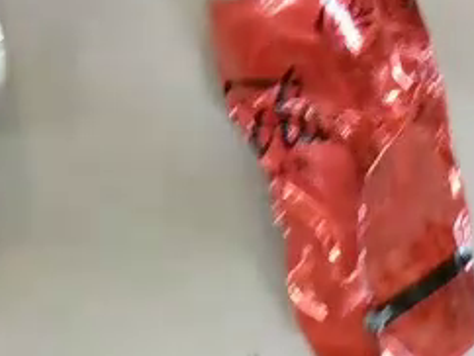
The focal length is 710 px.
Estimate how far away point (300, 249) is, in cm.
20.2
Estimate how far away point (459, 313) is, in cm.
20.1
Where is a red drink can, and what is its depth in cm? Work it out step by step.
Pixel: (345, 161)
Edge pixels: (270, 192), (450, 138)
Size in pixels = sqrt((450 - 270)**2 + (192 - 138)**2) = 188 px
Physical size ~ 5.2 cm
Distance = focal length * physical size / size in pixels = 710 * 5.2 / 188 = 19.6 cm
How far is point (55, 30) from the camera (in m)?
0.189
